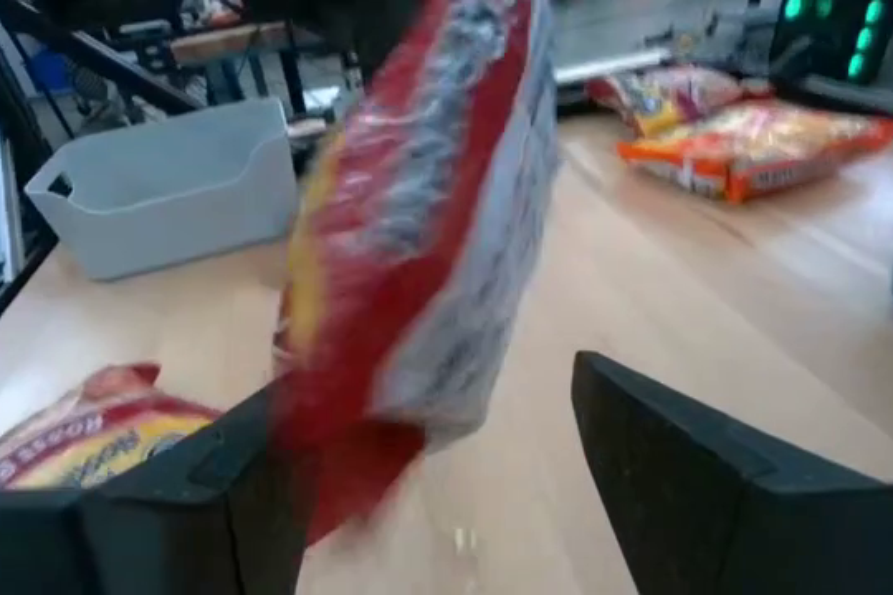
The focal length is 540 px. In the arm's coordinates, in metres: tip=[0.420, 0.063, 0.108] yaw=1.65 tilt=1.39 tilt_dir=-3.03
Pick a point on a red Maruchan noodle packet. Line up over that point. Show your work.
Red Maruchan noodle packet: at (768, 146)
Going straight down, the gripper lands at: (452, 389)
Offset right in the picture ≈ 0.229 m
Offset up in the picture ≈ 0.281 m
Picture right, in the arm's axes = (cos(yaw), sin(yaw)) = (cos(1.65), sin(1.65)) = (-0.079, 0.997)
Picture up, in the arm's axes = (-sin(yaw), cos(yaw)) = (-0.997, -0.079)
Move = offset right × picture right + offset up × picture up = 0.229 × (-0.079, 0.997) + 0.281 × (-0.997, -0.079) = (-0.298, 0.206) m
Target = tip + move = (0.420, 0.063) + (-0.298, 0.206) = (0.122, 0.269) m
Distance to move = √((-0.298)² + 0.206²) = 0.362 m
Lined up before moving (within 0.02 m)? 0.362 ≥ 0.02, so no
